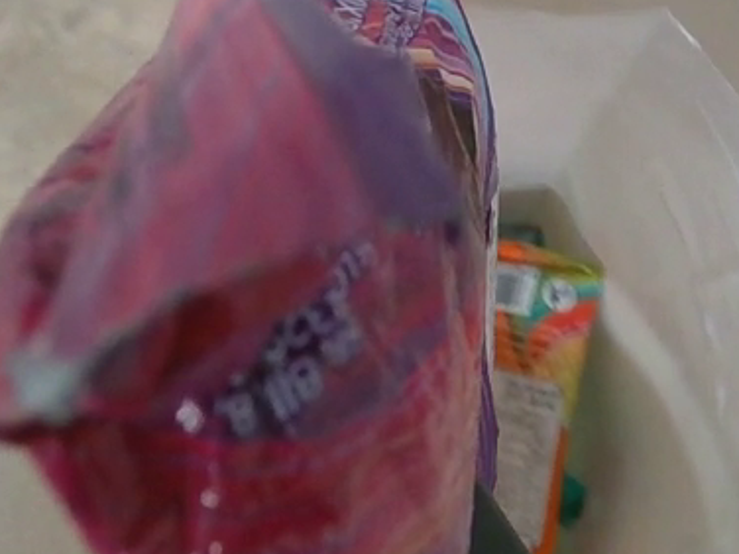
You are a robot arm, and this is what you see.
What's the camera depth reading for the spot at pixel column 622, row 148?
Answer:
~23.3 cm
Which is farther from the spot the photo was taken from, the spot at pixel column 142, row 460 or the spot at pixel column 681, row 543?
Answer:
the spot at pixel column 681, row 543
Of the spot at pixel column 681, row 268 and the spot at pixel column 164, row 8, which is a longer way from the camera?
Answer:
the spot at pixel column 164, row 8
